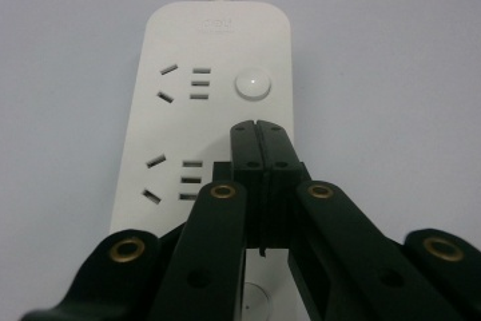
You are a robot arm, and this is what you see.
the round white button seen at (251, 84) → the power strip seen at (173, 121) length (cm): 3.7
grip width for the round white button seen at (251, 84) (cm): 1.5
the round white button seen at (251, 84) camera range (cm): 12.4
